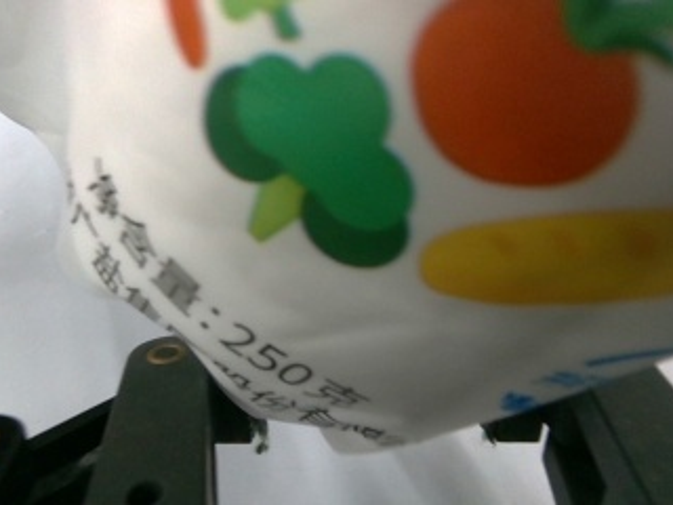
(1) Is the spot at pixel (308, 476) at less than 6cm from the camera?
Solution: No.
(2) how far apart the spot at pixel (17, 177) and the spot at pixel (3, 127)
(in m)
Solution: 0.056m.
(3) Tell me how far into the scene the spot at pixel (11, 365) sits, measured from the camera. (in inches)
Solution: 5.8in.
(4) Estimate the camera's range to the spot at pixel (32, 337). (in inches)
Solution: 6.1in.
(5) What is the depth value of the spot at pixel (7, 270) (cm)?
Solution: 17.6cm.
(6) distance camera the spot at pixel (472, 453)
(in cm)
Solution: 11.7cm.
